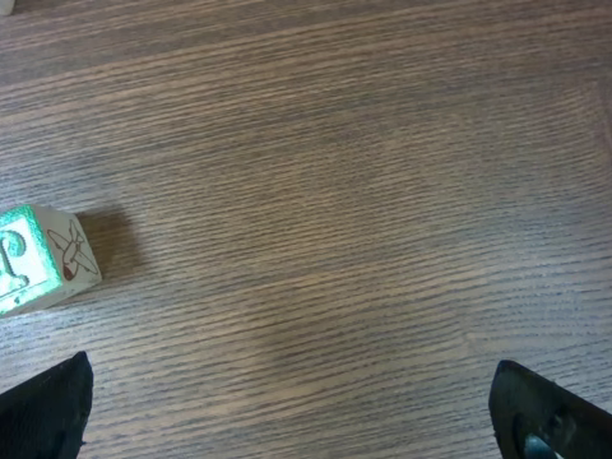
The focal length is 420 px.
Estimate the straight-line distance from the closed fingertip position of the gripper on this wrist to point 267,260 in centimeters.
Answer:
7.3

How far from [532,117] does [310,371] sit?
13.8 cm

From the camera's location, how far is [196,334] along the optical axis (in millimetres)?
159

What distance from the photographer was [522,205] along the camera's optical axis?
0.171 meters

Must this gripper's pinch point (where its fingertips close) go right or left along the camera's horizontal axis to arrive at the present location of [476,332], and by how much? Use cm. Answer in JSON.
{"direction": "right", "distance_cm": 7.1}

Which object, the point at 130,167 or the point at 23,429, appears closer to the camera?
the point at 23,429

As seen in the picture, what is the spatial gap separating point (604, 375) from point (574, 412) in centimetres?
12.5

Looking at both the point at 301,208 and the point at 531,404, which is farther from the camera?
the point at 301,208

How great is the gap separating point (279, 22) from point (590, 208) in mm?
150

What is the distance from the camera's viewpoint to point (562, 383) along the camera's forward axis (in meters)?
0.166

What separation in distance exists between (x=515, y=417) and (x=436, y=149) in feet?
0.363

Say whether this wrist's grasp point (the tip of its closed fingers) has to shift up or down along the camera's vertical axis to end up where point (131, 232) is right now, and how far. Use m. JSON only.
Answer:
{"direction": "up", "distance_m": 0.033}

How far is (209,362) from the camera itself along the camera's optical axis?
0.159 m

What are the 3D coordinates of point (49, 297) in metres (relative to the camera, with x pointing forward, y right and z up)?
(0.137, -0.088, -0.023)

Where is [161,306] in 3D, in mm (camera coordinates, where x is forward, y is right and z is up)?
(159, -57, -30)

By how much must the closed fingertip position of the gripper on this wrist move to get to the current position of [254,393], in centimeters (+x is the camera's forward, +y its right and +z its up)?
(6.4, -1.7, -2.9)

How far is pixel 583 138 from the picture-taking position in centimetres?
17.5

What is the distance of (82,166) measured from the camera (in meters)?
0.162

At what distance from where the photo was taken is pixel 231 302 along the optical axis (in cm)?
16.1

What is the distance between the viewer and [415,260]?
6.56 inches

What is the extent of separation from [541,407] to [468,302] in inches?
3.59

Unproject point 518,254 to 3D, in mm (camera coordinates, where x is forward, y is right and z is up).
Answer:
(169, 85, -10)

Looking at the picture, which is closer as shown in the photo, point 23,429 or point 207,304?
point 23,429

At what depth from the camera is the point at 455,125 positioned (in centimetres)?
17.2

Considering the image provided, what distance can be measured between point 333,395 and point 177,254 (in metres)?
0.082
